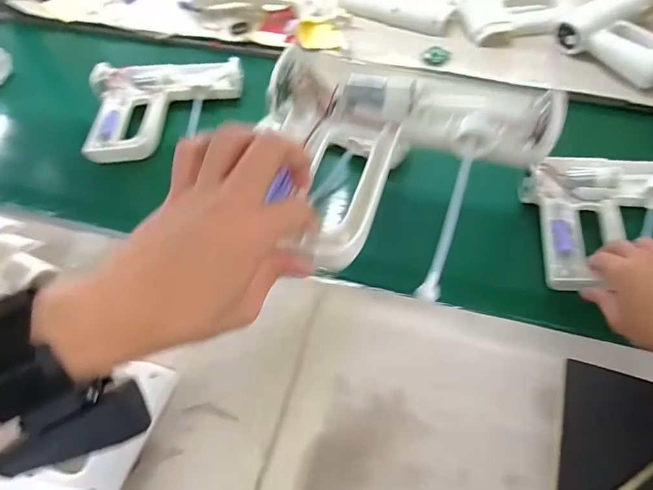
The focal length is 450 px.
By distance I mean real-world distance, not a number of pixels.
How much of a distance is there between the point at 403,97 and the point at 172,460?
1.254 feet

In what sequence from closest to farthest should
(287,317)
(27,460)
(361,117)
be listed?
(27,460) < (361,117) < (287,317)

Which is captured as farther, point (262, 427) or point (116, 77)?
point (116, 77)

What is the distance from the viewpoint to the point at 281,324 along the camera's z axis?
0.485 m

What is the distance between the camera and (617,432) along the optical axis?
404 mm

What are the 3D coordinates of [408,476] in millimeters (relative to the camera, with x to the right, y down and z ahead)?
(73, 204, 398)

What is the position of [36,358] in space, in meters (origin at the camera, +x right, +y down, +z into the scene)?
(-0.128, 0.050, 0.203)

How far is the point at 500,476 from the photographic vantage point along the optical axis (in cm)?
39.2

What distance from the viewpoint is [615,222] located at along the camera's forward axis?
1.723 ft

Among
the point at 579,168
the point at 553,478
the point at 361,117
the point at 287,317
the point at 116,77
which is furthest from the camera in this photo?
the point at 116,77

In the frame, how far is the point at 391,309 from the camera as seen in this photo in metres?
0.469

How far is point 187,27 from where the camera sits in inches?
32.68

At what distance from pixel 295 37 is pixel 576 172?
1.615ft

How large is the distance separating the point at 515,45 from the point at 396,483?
0.711 meters

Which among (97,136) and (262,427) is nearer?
(262,427)

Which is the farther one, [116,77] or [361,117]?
[116,77]

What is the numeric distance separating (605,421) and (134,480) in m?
0.435

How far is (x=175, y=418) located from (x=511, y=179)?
49.2 centimetres

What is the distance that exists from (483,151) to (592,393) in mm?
271

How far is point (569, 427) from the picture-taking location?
41.1cm

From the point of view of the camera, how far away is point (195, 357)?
46.7 centimetres

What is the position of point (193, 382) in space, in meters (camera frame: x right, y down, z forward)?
(-0.133, 0.139, 0.459)

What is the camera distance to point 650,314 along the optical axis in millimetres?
384
